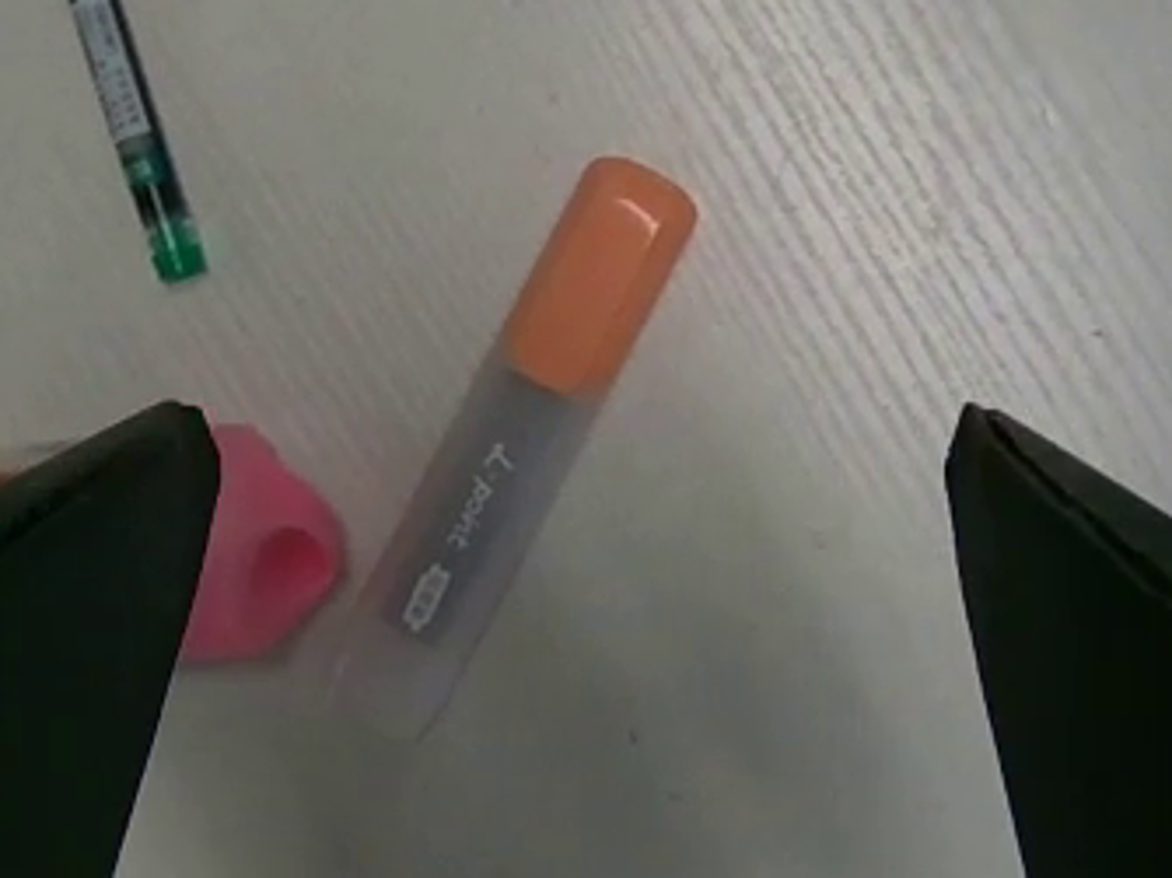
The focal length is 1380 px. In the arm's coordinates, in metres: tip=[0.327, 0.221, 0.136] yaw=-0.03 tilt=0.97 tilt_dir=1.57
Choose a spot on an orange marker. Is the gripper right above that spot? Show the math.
Orange marker: at (509, 452)
Going straight down, the gripper lands at: (632, 425)
Offset right in the image ~ -0.023 m
Offset up in the image ~ -0.006 m
Image right, in the arm's axes = (cos(yaw), sin(yaw)) = (cos(-0.03), sin(-0.03)) = (1.000, -0.030)
Image up, in the arm's axes = (-sin(yaw), cos(yaw)) = (0.030, 1.000)
Move = offset right * image right + offset up * image up = -0.023 * (1.000, -0.030) + (-0.006) * (0.030, 1.000) = (-0.023, -0.005) m
Target = tip + move = (0.327, 0.221) + (-0.023, -0.005) = (0.304, 0.216) m
Length of the move = sqrt((-0.023)**2 + (-0.005)**2) = 0.024 m
Lined up (within 0.02 m)? 0.024 >= 0.02, so no
